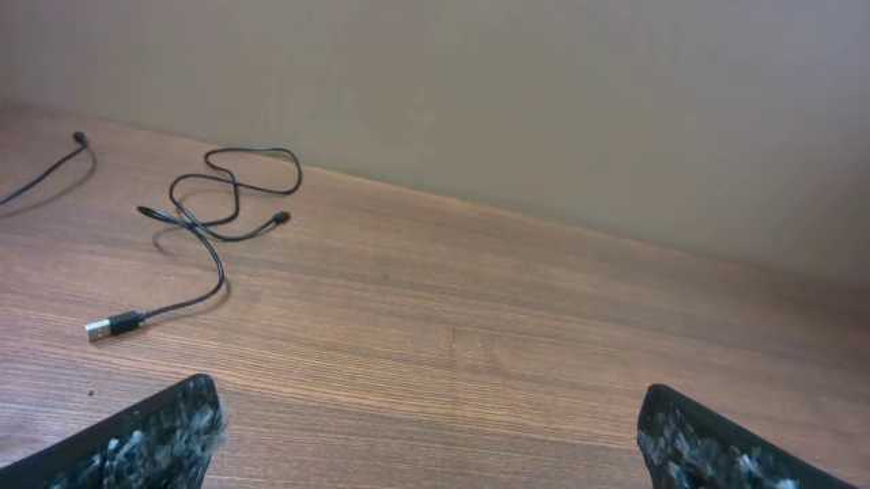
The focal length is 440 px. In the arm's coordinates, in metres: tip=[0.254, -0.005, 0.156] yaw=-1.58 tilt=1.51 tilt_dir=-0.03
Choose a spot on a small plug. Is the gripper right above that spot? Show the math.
Small plug: pixel (123, 323)
Where the gripper would land: below the picture
Offset right in the picture ≈ -0.178 m
Offset up in the picture ≈ 0.165 m
Picture right, in the arm's axes = (cos(yaw), sin(yaw)) = (cos(-1.58), sin(-1.58)) = (-0.009, -1.000)
Picture up, in the arm's axes = (-sin(yaw), cos(yaw)) = (1.000, -0.009)
Move = offset right * picture right + offset up * picture up = -0.178 * (-0.009, -1.000) + 0.165 * (1.000, -0.009) = (0.167, 0.177) m
Target = tip + move = (0.254, -0.005) + (0.167, 0.177) = (0.421, 0.172) m
Length of the move = sqrt(0.167^2 + 0.177^2) = 0.243 m
Lined up (within 0.02 m)? 0.243 >= 0.02, so no
